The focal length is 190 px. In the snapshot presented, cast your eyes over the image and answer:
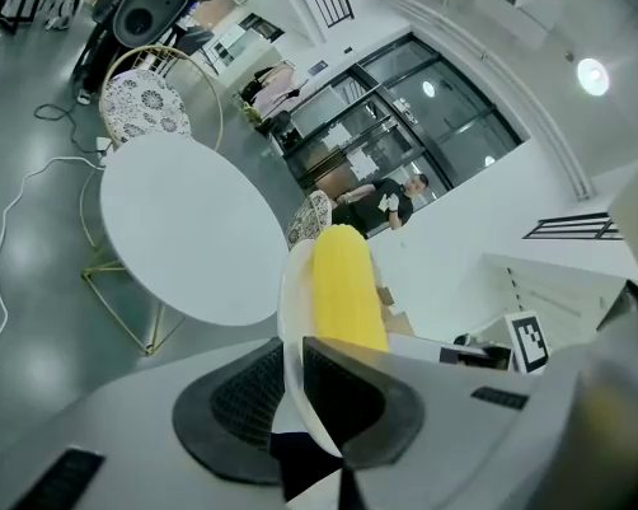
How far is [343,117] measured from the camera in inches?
139.34

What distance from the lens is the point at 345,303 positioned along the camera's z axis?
0.14 meters

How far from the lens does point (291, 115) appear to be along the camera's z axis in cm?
378.1

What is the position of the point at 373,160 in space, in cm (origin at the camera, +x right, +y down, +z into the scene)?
(109.1, -181.8, 351.0)

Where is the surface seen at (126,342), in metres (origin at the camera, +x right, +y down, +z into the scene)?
(-0.713, 0.351, 0.480)

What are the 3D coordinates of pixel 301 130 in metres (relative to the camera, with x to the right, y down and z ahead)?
(-0.315, -2.771, 3.787)

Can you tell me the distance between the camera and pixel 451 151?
310.5 centimetres

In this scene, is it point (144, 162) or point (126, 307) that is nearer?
point (144, 162)

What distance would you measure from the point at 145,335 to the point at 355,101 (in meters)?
4.79

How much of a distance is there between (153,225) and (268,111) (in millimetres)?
4378

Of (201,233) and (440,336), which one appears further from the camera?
(440,336)

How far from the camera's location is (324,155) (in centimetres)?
369.5

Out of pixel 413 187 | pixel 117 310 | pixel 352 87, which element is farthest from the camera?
pixel 352 87

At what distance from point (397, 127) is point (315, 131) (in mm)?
1667

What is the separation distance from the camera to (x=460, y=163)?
3080mm

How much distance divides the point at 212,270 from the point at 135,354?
2.119ft

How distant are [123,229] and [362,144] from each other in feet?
13.61

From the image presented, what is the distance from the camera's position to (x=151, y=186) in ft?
0.82

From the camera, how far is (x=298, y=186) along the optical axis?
383.7cm

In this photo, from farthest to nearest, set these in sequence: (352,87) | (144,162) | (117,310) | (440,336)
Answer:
(352,87) → (440,336) → (117,310) → (144,162)

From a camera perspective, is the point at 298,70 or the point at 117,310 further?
the point at 298,70

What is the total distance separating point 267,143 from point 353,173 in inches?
75.79

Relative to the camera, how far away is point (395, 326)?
10.663 feet
